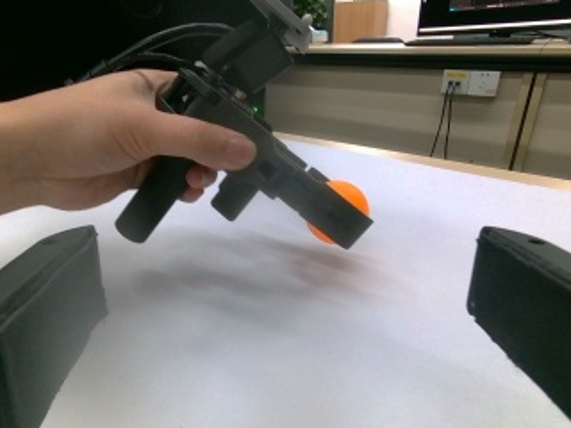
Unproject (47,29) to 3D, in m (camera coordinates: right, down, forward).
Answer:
(-0.483, -0.376, 0.740)

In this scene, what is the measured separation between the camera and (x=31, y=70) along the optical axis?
722mm

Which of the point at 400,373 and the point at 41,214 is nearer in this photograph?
the point at 400,373

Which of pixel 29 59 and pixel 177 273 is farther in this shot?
pixel 29 59

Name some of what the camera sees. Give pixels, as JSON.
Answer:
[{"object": "monitor", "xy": [511, 15]}]

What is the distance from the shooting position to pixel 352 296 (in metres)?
0.235

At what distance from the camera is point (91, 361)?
18.4 centimetres

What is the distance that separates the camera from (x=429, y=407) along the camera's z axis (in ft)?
0.548

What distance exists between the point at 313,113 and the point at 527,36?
859mm

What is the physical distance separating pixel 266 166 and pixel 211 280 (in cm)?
9.1

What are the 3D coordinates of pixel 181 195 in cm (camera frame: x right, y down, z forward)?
(-6.6, -1.2, 23.8)

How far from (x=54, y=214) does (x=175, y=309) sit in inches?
7.67

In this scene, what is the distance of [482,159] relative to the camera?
1477mm

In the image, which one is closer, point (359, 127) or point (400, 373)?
point (400, 373)

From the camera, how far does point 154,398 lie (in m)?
0.166

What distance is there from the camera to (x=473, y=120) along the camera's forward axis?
1.450m

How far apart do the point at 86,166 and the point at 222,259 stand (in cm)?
11.6

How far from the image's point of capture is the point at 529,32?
1.644m
